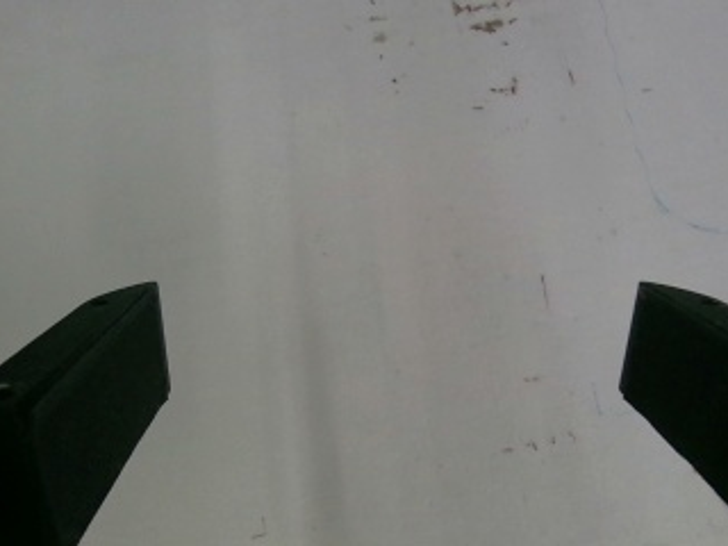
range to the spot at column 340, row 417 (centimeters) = 20.4
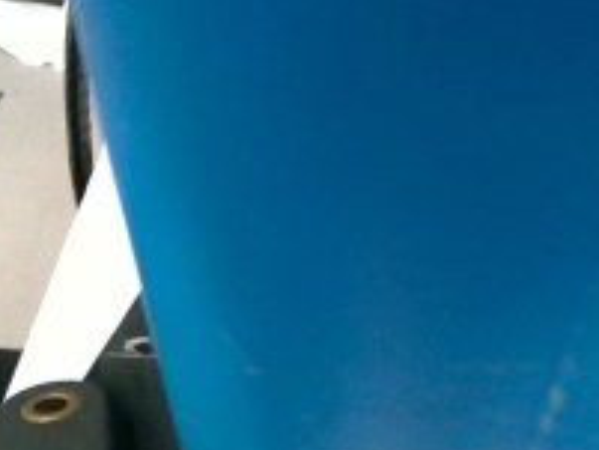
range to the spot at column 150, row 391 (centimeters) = 8.2
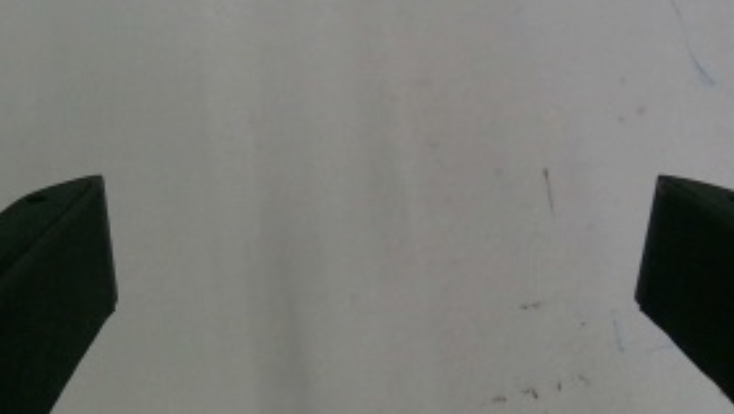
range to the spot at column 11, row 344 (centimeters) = 6.5
